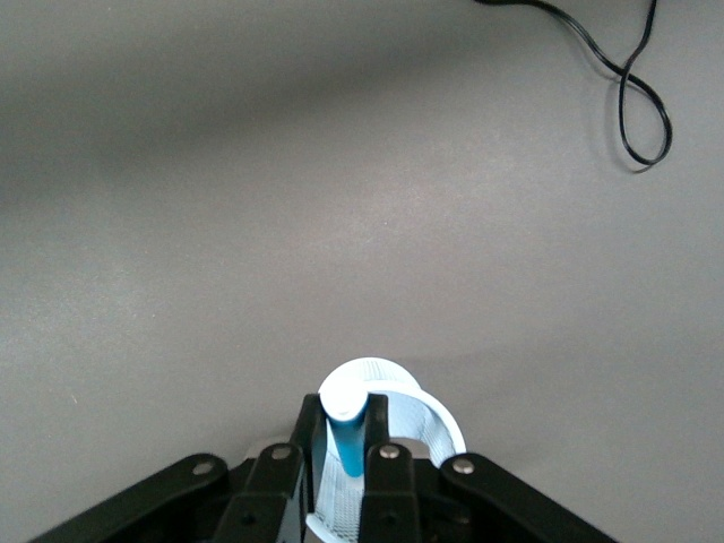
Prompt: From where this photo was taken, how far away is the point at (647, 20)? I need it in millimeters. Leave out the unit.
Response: 333

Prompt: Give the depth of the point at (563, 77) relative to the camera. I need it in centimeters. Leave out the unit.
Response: 33.2

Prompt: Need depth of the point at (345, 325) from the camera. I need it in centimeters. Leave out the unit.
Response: 31.9

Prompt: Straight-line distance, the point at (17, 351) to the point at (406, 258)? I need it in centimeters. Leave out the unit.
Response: 29.0

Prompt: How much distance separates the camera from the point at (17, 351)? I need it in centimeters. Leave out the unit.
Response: 31.4

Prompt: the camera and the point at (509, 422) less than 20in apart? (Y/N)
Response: Y

